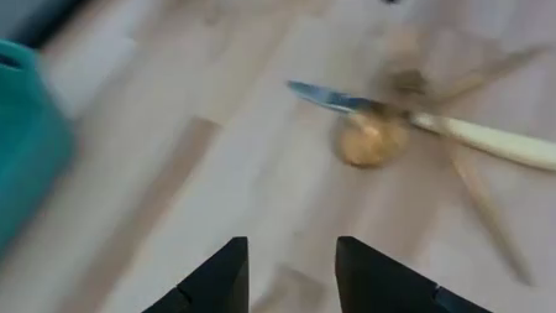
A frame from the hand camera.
Check whether the point at 100,264 lies at a greater depth than the point at 162,81. Return JSON.
Answer:
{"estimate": false}
Check whether the point at 387,32 lies at a greater depth than the point at 172,157. Return JSON.
Answer:
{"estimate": true}
the point at 489,85 further than 50 cm from cam
Return JSON.
Answer:
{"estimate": false}
Let me know the depth of the point at 255,170. Give it in centimetres. Return JSON.
Answer:
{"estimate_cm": 30.8}
